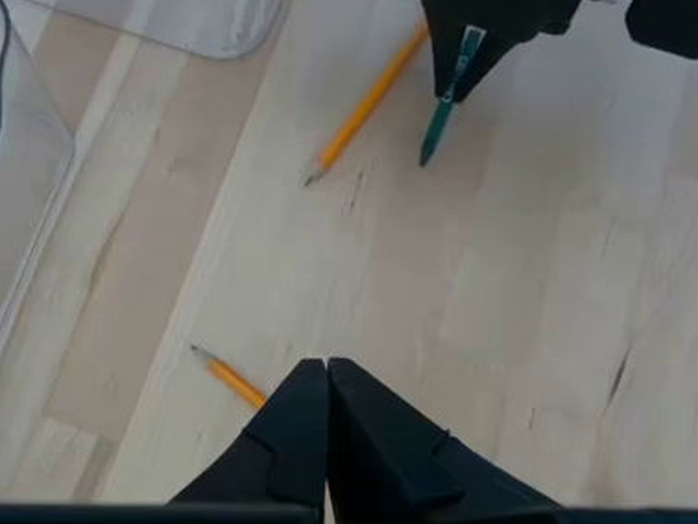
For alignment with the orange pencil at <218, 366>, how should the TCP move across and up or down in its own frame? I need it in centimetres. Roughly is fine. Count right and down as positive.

-4, 9

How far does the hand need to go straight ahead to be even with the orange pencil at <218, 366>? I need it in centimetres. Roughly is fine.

19

